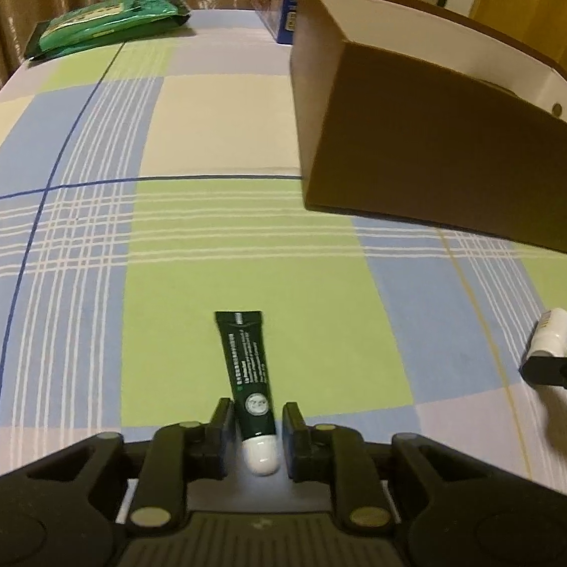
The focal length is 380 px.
Work out how far the green packet @ column 104, row 23 is from the camera's viewpoint.
1: 1.10 m
2: 0.61 m
3: 0.19 m
4: 0.34 m
4
0.035 m of clearance, enough for the dark green tube @ column 247, row 373?
1: Yes
2: No
1
Where along the depth axis is the bottle @ column 554, row 332, counting from the camera?
1: 0.18 m
2: 0.07 m
3: 0.04 m
4: 0.11 m
1
